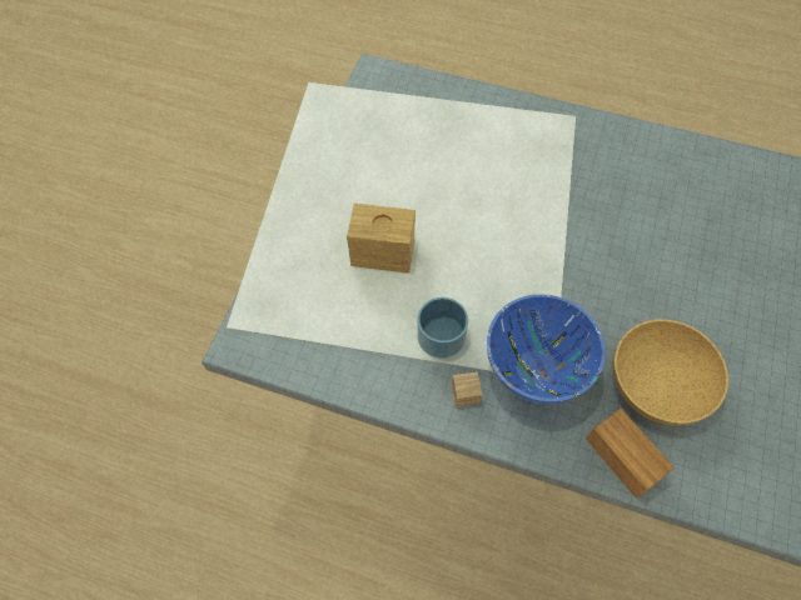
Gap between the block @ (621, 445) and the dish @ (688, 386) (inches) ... 0.6
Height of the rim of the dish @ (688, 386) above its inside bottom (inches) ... 1.2
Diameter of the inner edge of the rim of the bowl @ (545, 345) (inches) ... 4.7
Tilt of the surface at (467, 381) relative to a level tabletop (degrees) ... 0
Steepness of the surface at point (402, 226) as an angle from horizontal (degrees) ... 0
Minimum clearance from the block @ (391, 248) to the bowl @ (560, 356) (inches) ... 5.2
